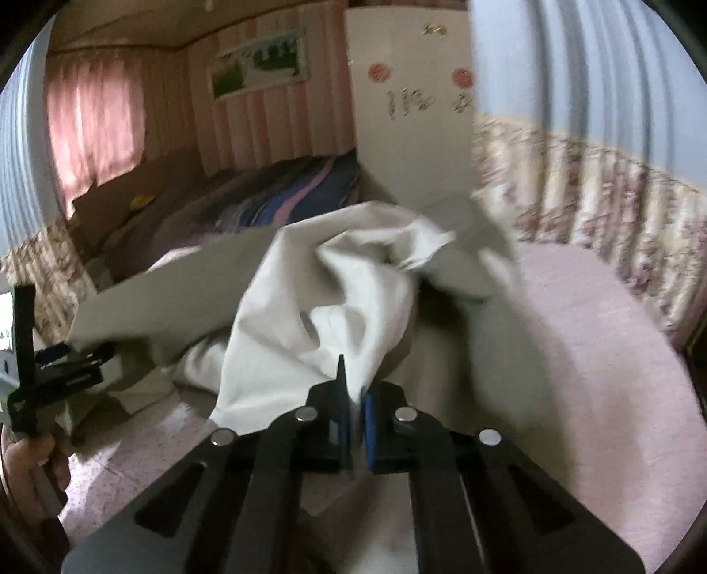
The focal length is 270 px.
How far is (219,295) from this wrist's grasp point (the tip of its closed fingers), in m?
0.17

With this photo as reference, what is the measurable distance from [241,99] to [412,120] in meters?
2.10

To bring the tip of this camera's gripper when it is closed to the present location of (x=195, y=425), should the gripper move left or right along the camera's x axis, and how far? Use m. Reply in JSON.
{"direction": "left", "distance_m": 0.158}

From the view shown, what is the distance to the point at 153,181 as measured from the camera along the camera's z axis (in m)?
2.24

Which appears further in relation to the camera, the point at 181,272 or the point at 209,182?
the point at 209,182

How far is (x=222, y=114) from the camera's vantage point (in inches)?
102.85

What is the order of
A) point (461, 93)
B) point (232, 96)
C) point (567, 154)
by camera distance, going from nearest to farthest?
point (567, 154), point (461, 93), point (232, 96)

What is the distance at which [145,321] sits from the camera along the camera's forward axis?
8.29 inches

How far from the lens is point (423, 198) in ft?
8.23

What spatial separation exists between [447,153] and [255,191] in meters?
1.74

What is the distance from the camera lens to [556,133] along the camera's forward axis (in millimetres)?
333

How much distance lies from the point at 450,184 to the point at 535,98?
2.29 meters

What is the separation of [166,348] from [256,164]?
341.8 centimetres

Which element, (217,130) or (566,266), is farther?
(217,130)

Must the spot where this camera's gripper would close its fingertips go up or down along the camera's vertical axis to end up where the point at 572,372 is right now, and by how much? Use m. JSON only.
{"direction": "down", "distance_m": 0.051}

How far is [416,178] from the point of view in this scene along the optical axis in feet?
7.89

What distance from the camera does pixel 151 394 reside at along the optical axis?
22.8 centimetres

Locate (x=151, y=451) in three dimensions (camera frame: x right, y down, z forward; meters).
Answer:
(-0.204, 0.163, 0.180)

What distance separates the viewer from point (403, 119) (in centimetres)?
209.0

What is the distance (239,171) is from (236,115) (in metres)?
0.78

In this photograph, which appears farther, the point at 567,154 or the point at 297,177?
the point at 297,177

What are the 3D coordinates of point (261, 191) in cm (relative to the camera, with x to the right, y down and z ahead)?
(-63.7, -68.4, 172.1)

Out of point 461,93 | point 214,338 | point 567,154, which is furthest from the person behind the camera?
point 461,93

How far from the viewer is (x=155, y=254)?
148.3cm

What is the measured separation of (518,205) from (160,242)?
1.89 m

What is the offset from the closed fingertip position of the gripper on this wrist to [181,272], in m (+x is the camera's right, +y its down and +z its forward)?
(-0.183, -0.056, 0.116)

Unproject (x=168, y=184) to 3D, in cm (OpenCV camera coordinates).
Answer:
(-218.2, -124.3, 248.1)
